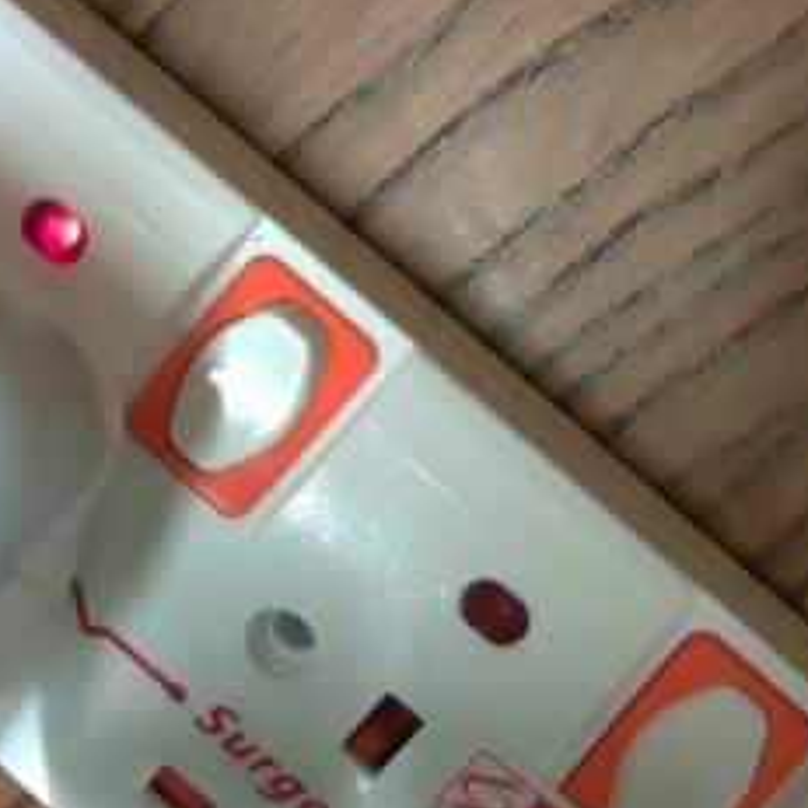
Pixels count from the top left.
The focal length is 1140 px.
the orange-framed switch at pixel (271, 362) span across: 2.2 cm
the orange-framed switch at pixel (271, 362) observed depth: 10.7 cm
range to the small red light at pixel (54, 225): 10.7 cm
